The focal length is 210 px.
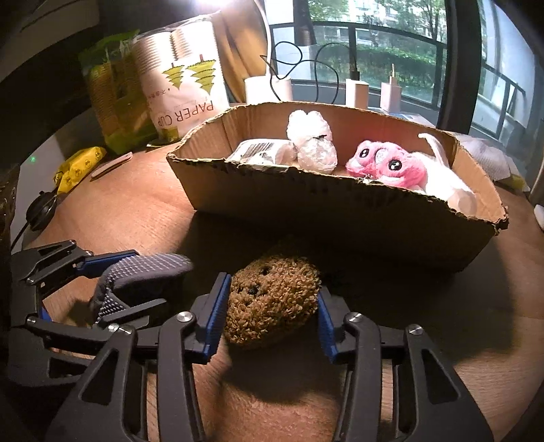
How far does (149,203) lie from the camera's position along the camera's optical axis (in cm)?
22.2

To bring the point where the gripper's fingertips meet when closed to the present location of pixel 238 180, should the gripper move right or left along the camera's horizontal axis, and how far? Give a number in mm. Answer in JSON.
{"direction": "left", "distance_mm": 21}

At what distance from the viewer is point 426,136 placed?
0.137m

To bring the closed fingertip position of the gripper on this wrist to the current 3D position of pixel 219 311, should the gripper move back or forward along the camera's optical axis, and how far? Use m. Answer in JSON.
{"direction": "back", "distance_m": 0.043}

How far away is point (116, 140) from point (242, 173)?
376mm

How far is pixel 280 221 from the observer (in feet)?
0.505

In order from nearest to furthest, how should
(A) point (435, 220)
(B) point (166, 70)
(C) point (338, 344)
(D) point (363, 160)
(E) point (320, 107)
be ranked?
(C) point (338, 344)
(A) point (435, 220)
(D) point (363, 160)
(E) point (320, 107)
(B) point (166, 70)

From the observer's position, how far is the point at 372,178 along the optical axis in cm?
16.7

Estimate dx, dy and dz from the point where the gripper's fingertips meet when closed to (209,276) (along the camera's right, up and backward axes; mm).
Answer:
(-46, -4, -21)

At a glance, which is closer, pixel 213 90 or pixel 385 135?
pixel 385 135

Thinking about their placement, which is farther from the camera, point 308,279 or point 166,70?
point 166,70

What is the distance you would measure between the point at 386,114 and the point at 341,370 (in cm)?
37.8

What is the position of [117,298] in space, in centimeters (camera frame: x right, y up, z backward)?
(-11.1, -5.6, -11.7)

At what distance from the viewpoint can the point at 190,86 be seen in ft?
0.898

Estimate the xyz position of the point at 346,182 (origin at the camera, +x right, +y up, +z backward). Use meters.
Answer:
(0.040, 0.021, -0.100)

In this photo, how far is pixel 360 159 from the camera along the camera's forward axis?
0.176 m

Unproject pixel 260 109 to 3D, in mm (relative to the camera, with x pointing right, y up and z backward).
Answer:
(-10, 132, -220)

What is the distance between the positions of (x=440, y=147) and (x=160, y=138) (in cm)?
43.1

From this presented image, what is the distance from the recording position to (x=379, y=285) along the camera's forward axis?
5.06 inches

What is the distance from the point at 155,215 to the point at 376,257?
21.7 cm

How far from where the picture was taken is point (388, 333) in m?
0.065

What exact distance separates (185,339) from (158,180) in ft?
0.805

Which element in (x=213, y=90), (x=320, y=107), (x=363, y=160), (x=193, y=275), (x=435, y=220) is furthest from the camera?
(x=213, y=90)

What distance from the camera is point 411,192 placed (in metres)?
0.087

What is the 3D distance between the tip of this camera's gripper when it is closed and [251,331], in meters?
0.042

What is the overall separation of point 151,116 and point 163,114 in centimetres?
3.4
